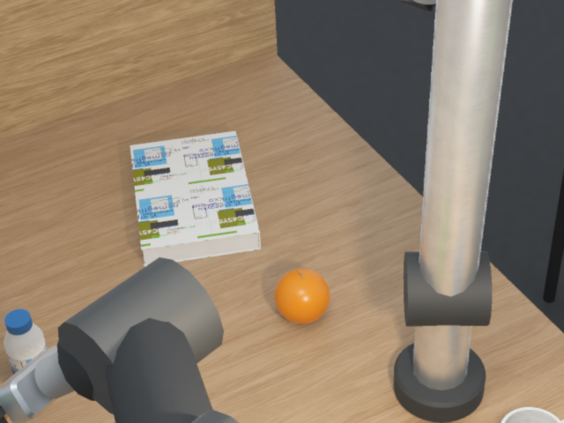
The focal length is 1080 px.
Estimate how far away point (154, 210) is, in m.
1.520
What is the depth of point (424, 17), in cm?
349.3
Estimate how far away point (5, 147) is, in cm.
169.9
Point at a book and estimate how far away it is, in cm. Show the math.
Pixel: (193, 198)
Opposite edges: (136, 206), (249, 189)
Size in the image = √((249 - 136)² + (206 - 189)²) = 114 px
Real size ≈ 16.1 cm
Distance = focal length · real size / size in the image = 1080 · 16.1 / 114 = 152.5 cm
